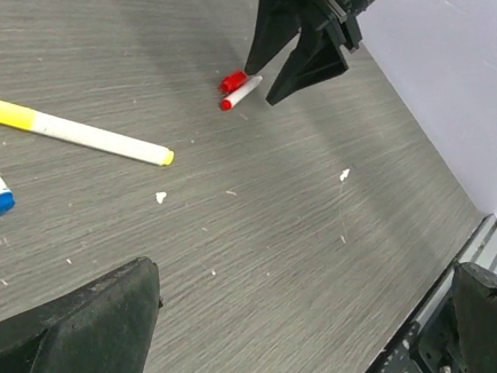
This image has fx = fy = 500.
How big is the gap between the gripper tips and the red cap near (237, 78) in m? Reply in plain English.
It measures 0.339 metres.
